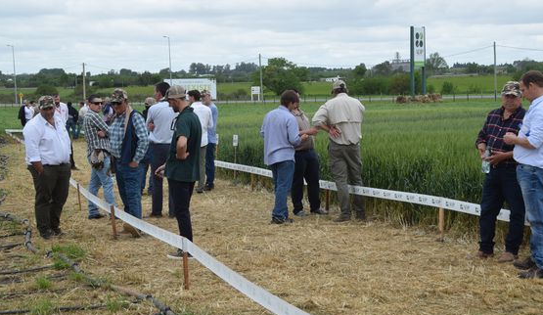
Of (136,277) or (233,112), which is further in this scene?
(233,112)

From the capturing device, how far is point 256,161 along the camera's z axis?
48.7 ft

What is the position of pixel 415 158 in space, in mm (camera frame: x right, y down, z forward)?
(2023, 21, 10441)

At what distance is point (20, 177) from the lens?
672 inches

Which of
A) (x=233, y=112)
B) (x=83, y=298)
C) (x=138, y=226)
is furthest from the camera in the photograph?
(x=233, y=112)

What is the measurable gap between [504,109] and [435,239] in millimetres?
2042

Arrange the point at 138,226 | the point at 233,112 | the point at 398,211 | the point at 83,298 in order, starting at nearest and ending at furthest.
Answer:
the point at 83,298 < the point at 138,226 < the point at 398,211 < the point at 233,112

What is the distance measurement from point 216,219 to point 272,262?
10.9ft

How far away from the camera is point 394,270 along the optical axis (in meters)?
7.41

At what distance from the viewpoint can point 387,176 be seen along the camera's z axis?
10.7m

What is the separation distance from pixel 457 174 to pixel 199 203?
15.9 ft

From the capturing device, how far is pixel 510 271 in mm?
7172

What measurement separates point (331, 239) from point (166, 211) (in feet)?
11.9

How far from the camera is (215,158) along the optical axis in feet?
55.2

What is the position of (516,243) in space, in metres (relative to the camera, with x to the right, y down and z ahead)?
(2.49, 0.87, 7.55)

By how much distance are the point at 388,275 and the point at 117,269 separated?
9.26 ft

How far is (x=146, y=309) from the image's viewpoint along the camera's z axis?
6.13m

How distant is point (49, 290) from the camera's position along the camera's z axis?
691 cm

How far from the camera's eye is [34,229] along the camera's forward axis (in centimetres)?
1037

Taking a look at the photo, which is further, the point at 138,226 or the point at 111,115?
the point at 111,115

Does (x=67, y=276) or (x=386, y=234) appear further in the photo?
(x=386, y=234)

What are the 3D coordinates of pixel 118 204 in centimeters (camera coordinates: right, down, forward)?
(-261, 81, 1276)

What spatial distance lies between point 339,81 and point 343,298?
4807 millimetres
